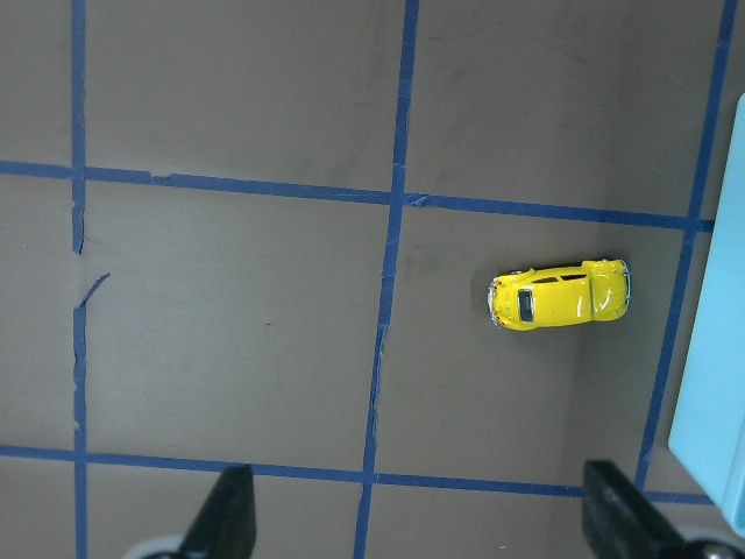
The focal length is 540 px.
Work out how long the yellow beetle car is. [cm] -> 11.0 cm
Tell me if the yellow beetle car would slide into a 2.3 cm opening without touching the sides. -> no
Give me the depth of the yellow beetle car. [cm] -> 41.2 cm
